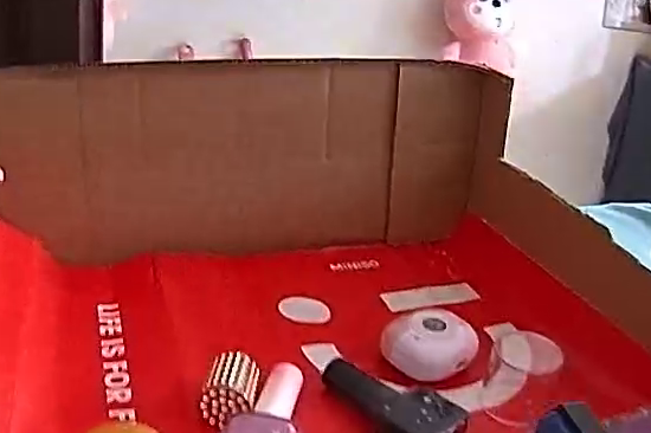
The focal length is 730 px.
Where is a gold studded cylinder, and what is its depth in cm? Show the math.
Pixel: (234, 380)
Opposite edges: (217, 428), (244, 352)
Size in pixels = sqrt((244 - 217)^2 + (428 - 352)^2) = 81 px
Actual size: about 3.9 cm
Depth = focal length * actual size / size in pixels = 730 * 3.9 / 81 = 35.1 cm
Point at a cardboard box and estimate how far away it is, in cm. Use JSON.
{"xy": [194, 166], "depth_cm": 47.6}
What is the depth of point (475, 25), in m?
1.278
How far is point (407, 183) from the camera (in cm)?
51.5
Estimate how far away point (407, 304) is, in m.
0.457
